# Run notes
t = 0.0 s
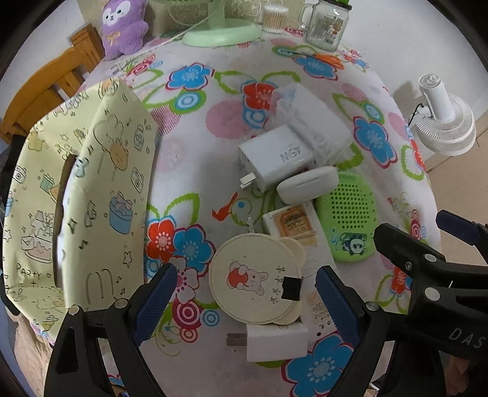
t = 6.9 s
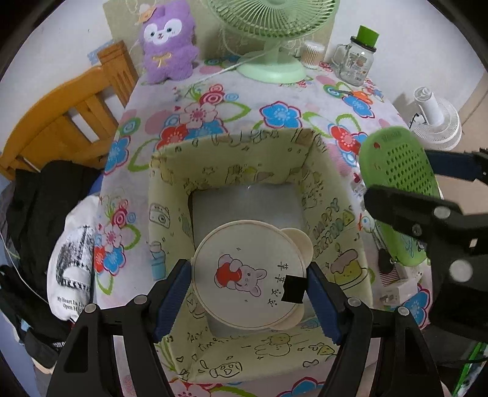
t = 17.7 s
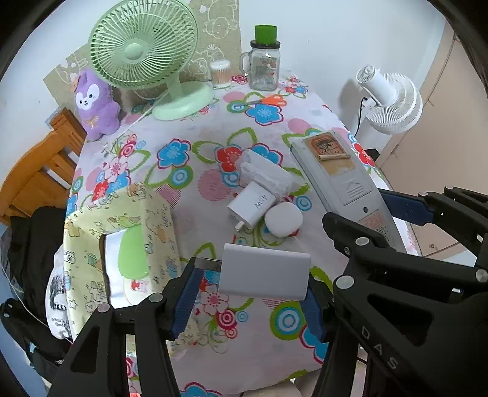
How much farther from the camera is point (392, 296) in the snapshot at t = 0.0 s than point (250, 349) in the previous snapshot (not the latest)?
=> 2.1cm
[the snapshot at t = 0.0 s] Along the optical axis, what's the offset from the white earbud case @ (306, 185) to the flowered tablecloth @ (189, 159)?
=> Approximately 4.1cm
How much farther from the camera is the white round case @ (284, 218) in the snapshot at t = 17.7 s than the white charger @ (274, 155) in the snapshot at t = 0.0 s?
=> 10.6cm
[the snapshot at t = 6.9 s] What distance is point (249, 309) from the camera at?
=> Approximately 10.8cm
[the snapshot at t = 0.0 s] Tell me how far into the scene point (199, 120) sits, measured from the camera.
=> Approximately 19.7cm
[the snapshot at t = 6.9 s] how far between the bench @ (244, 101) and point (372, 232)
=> Approximately 31.7cm
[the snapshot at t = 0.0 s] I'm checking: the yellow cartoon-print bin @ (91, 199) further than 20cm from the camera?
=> No
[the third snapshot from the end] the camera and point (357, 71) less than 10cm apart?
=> No
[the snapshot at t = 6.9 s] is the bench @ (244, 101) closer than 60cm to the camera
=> Yes
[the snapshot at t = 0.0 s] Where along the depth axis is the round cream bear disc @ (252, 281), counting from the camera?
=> Approximately 13.6cm
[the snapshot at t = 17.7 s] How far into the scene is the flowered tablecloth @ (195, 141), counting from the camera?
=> Approximately 35.4cm
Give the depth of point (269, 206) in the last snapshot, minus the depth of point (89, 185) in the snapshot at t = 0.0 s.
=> 18.9cm
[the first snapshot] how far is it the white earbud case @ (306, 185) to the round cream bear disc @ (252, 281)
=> Approximately 8.6cm
